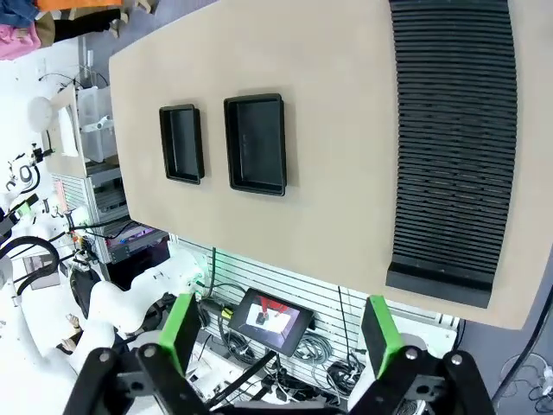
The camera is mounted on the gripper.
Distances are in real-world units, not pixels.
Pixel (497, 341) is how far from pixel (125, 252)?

I get 95.2 inches.

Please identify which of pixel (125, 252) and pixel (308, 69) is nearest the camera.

Pixel (308, 69) is the nearer one.

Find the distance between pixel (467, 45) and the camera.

Estimated at 12.4 inches.

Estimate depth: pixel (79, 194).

Approximately 71.9 inches.

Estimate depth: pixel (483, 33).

It's roughly 11.5 inches from the lens.

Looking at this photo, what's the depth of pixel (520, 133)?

12.7 inches or so.

